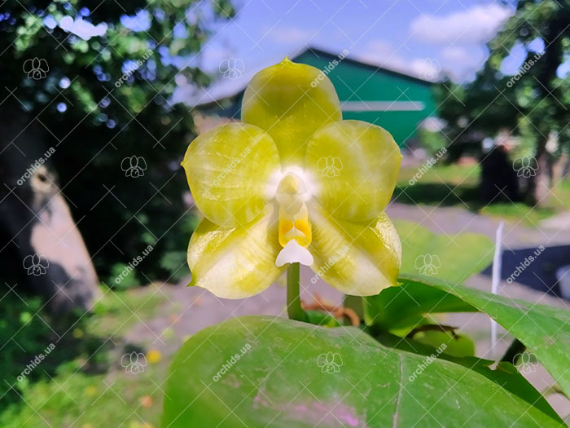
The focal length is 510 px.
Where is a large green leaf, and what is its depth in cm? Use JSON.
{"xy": [335, 381], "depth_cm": 12.9}
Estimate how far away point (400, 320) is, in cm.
17.3
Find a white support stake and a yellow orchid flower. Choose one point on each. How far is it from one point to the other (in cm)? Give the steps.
White support stake: at (497, 275), depth ≈ 18.0 cm
Yellow orchid flower: at (292, 191), depth ≈ 16.4 cm
Difference across the image ≈ 7.8 cm
Depth difference = 18.0 − 16.4 = 1.6 cm
Distance = √(difference across the image² + depth difference²) = √(7.8² + 1.6²) = 8.0 cm
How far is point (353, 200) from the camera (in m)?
0.153
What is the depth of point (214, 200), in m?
0.151
